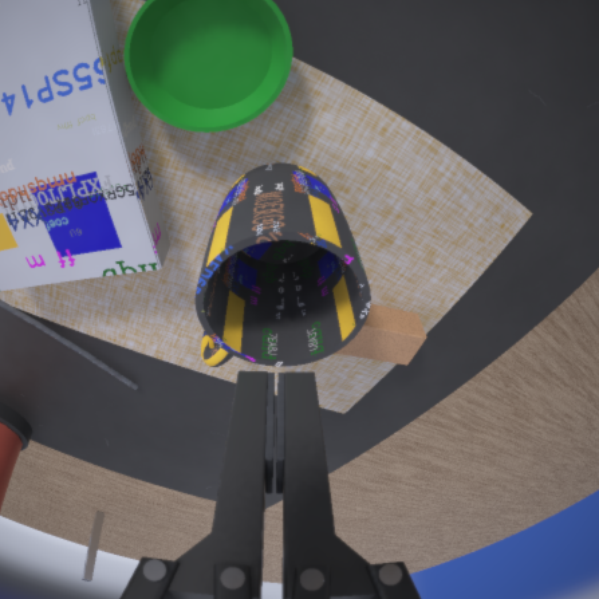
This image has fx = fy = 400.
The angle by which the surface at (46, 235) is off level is 0 degrees.
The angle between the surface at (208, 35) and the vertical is 90 degrees.
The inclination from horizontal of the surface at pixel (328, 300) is 89 degrees.
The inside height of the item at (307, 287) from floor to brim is 75 mm.
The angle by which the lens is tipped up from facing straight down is 40 degrees.
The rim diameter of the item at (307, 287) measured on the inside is 65 mm.
